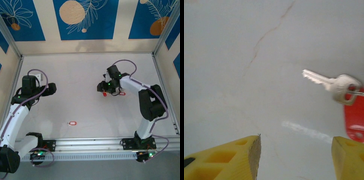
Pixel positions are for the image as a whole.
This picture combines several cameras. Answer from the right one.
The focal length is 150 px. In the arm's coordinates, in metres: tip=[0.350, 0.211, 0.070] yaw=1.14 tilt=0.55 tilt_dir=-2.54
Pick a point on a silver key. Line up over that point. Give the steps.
Silver key: at (330, 83)
Where the gripper would land: (322, 115)
Gap right in the image ≈ 0.006 m
Gap up in the image ≈ 0.032 m
Image right, in the arm's axes = (cos(yaw), sin(yaw)) = (cos(1.14), sin(1.14)) = (0.418, 0.909)
Image up, in the arm's axes = (-sin(yaw), cos(yaw)) = (-0.909, 0.418)
Move = gap right · image right + gap up · image up = 0.006 · (0.418, 0.909) + 0.032 · (-0.909, 0.418) = (-0.027, 0.019) m
Goal = tip + move = (0.350, 0.211) + (-0.027, 0.019) = (0.323, 0.230) m
Distance to move = √((-0.027)² + 0.019²) = 0.033 m
Lined up before moving (within 0.02 m)? 0.033 ≥ 0.02, so no
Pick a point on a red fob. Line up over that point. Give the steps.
Red fob: at (358, 117)
Where the gripper would land: (322, 115)
Gap right in the image ≈ 0.032 m
Gap up in the image ≈ 0.006 m
Image right, in the arm's axes = (cos(yaw), sin(yaw)) = (cos(1.14), sin(1.14)) = (0.418, 0.909)
Image up, in the arm's axes = (-sin(yaw), cos(yaw)) = (-0.909, 0.418)
Move = gap right · image right + gap up · image up = 0.032 · (0.418, 0.909) + 0.006 · (-0.909, 0.418) = (0.008, 0.032) m
Goal = tip + move = (0.350, 0.211) + (0.008, 0.032) = (0.358, 0.243) m
Distance to move = √(0.008² + 0.032²) = 0.033 m
Lined up before moving (within 0.02 m)? 0.033 ≥ 0.02, so no
